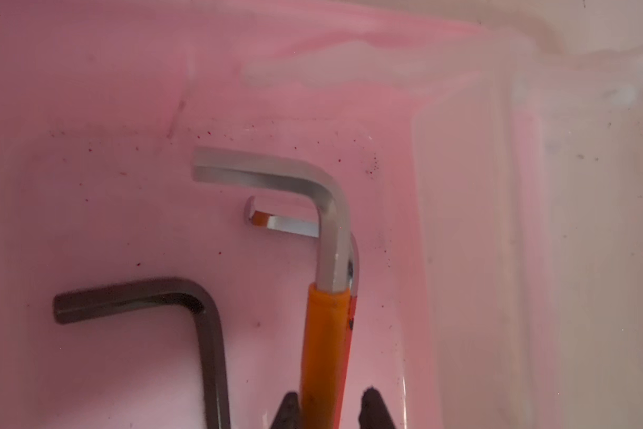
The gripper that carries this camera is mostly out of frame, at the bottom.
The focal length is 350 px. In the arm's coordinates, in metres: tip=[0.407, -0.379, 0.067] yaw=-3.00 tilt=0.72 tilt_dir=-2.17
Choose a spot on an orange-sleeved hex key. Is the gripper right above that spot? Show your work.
Orange-sleeved hex key: at (323, 340)
Where the gripper would land: (325, 416)
Gap right in the image ≈ -0.004 m
Gap up in the image ≈ 0.020 m
Image right, in the arm's axes = (cos(yaw), sin(yaw)) = (cos(-3.00), sin(-3.00)) = (-0.990, -0.141)
Image up, in the arm's axes = (-sin(yaw), cos(yaw)) = (0.141, -0.990)
Move = gap right × image right + gap up × image up = -0.004 × (-0.990, -0.141) + 0.020 × (0.141, -0.990) = (0.007, -0.019) m
Goal = tip + move = (0.407, -0.379) + (0.007, -0.019) = (0.414, -0.398) m
Length of the move = √(0.007² + (-0.019)²) = 0.02025 m
Lined up (within 0.02 m)? 0.02025 ≥ 0.02, so no
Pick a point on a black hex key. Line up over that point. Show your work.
Black hex key: at (213, 396)
Where the gripper would land: (325, 416)
Gap right in the image ≈ -0.019 m
Gap up in the image ≈ -0.006 m (measured in the arm's xy plane; from this camera angle, the point appears above the landing spot)
Image right, in the arm's axes = (cos(yaw), sin(yaw)) = (cos(-3.00), sin(-3.00)) = (-0.990, -0.141)
Image up, in the arm's axes = (-sin(yaw), cos(yaw)) = (0.141, -0.990)
Move = gap right × image right + gap up × image up = -0.019 × (-0.990, -0.141) + (-0.006) × (0.141, -0.990) = (0.018, 0.009) m
Goal = tip + move = (0.407, -0.379) + (0.018, 0.009) = (0.425, -0.370) m
Length of the move = √(0.018² + 0.009²) = 0.02012 m
Lined up to begin with (within 0.02 m)? 0.02012 ≥ 0.02, so no
